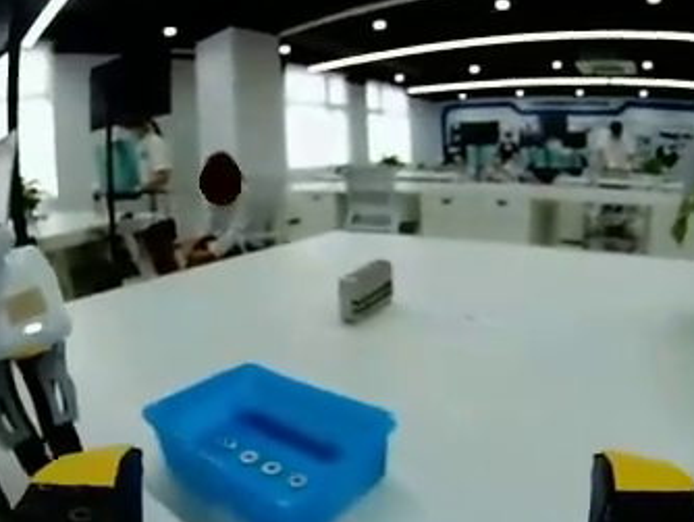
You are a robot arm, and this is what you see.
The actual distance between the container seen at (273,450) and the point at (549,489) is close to 0.22 m.
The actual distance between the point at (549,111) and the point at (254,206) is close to 4.13 m.
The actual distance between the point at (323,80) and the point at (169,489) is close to 5.40 m.
